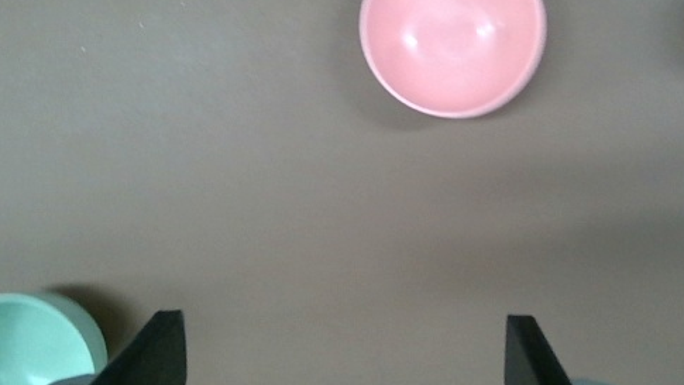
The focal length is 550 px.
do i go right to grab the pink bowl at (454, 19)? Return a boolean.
true
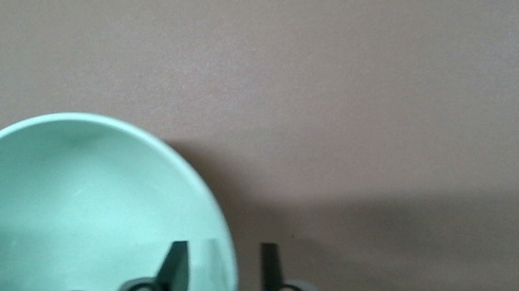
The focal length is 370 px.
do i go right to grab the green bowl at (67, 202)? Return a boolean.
false
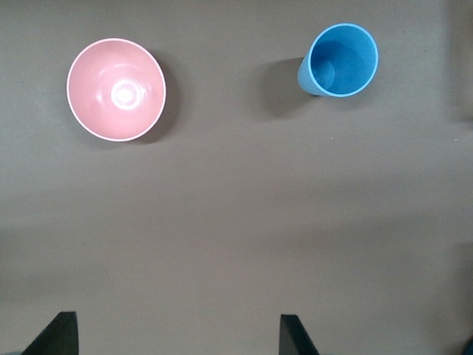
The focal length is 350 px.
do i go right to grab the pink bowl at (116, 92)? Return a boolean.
false
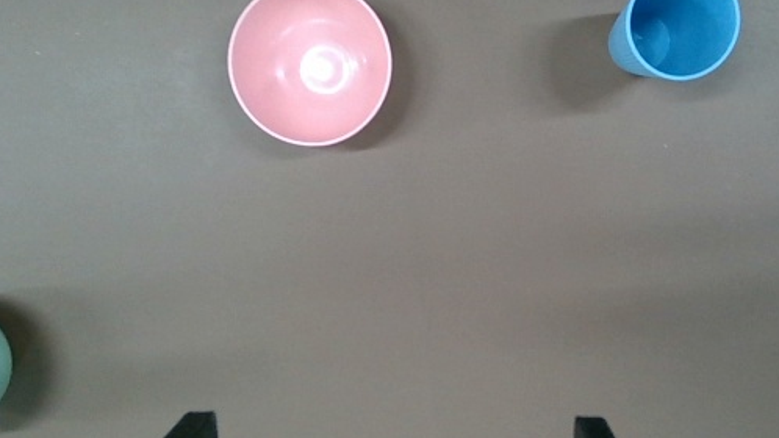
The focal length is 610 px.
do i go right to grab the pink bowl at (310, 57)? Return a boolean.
false
